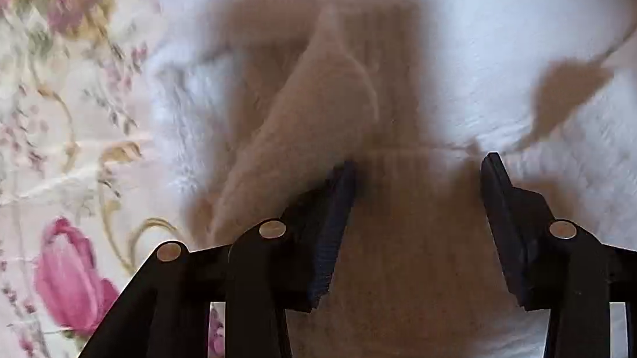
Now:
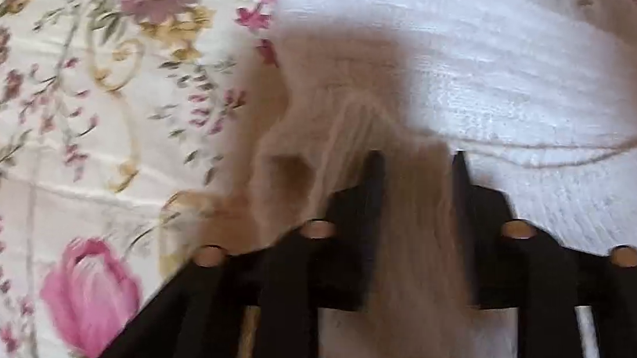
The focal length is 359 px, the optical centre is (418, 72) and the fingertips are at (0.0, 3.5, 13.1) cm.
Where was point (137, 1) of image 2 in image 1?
[59, 17]
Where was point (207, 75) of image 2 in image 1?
[116, 46]
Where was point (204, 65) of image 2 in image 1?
[113, 39]
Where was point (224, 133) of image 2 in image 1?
[132, 85]
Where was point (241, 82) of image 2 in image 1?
[141, 38]
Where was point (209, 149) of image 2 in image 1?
[123, 103]
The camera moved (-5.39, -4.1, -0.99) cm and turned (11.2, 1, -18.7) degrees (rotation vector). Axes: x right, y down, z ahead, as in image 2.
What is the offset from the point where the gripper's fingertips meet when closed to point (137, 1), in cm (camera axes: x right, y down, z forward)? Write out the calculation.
In image 1: (59, 17)
Lens distortion: too large to triangulate
Depth ≈ 16.0 cm
Right of the camera ≈ -16.5 cm
Down from the camera ≈ -4.2 cm
From the fingertips = (right, down, depth) - fingertips = (-16.5, -4.2, 16.0) - (0.0, 3.5, 13.1) = (-16.5, -7.7, 2.9) cm
Would the fingertips close on that exact spot? no
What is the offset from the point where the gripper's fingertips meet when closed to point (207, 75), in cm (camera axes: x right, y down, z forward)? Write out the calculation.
In image 1: (116, 46)
Lens distortion: too large to triangulate
Depth ≈ 15.6 cm
Right of the camera ≈ -10.5 cm
Down from the camera ≈ 0.1 cm
From the fingertips = (right, down, depth) - fingertips = (-10.5, 0.1, 15.6) - (0.0, 3.5, 13.1) = (-10.5, -3.4, 2.5) cm
Would the fingertips close on that exact spot? no
